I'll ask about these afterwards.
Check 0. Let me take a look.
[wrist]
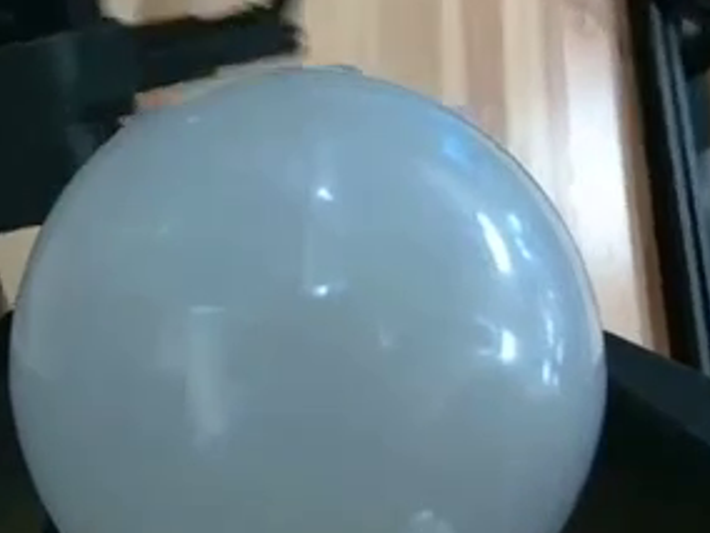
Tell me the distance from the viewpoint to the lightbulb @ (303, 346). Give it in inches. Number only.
2.8
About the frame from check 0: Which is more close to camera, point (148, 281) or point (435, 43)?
point (148, 281)
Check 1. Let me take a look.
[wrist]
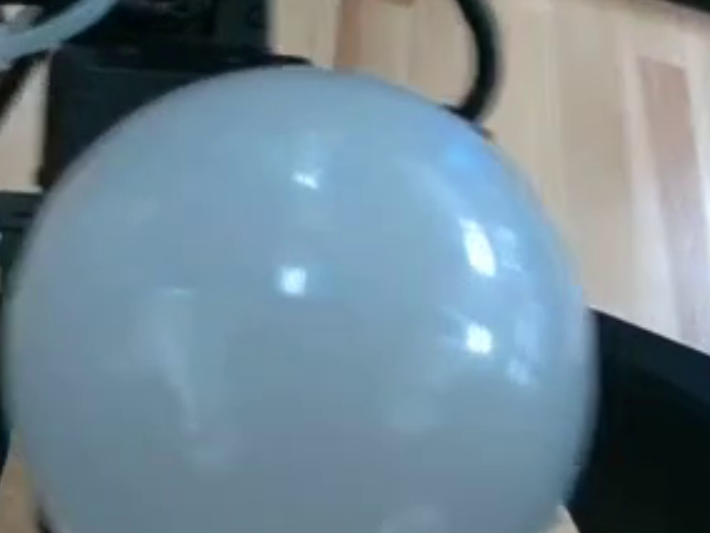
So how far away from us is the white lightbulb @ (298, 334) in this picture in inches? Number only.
3.0
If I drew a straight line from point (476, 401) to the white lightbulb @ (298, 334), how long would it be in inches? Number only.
0.7
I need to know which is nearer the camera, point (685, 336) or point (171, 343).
point (171, 343)
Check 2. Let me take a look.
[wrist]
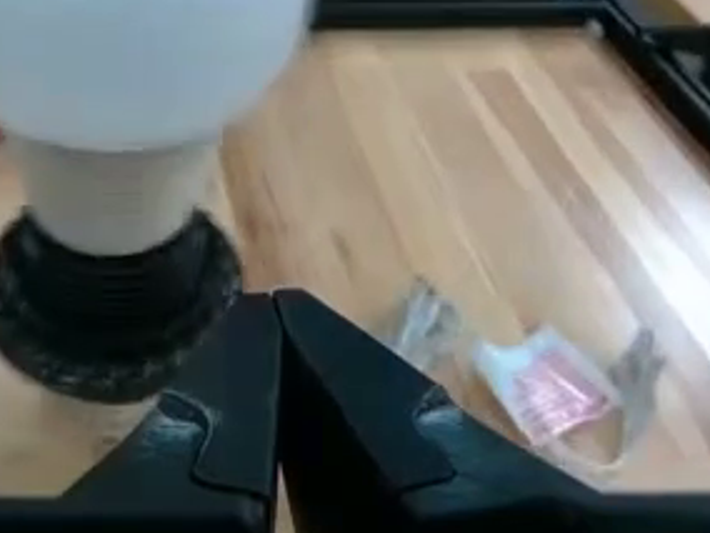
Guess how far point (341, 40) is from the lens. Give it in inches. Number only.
24.0
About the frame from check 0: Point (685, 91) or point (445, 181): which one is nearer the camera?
point (445, 181)
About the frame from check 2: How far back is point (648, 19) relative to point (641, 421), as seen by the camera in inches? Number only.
9.3
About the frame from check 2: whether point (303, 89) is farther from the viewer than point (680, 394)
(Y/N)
Y
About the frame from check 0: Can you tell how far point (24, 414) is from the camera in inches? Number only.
3.0
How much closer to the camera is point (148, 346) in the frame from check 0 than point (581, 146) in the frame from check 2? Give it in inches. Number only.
19.7
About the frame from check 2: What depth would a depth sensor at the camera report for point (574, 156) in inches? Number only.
22.2
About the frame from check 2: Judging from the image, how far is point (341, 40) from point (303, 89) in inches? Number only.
2.9
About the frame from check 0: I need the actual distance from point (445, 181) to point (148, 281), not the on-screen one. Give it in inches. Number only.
1.1
